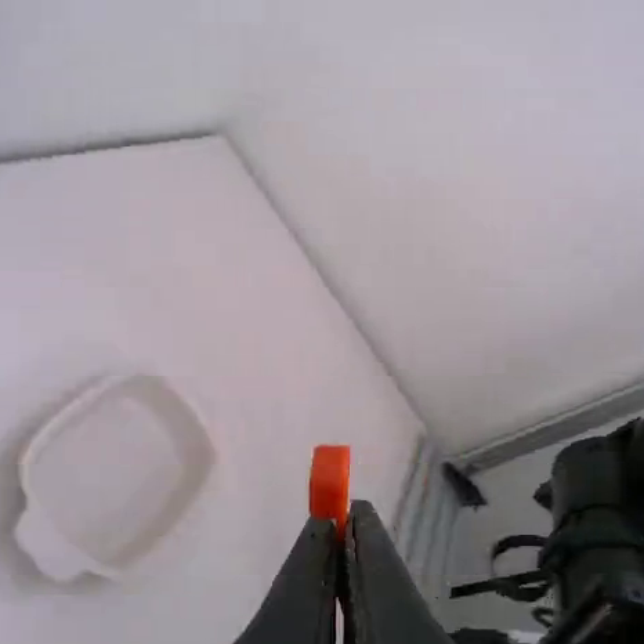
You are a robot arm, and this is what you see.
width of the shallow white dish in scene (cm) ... 14.1
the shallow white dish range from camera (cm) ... 50.0
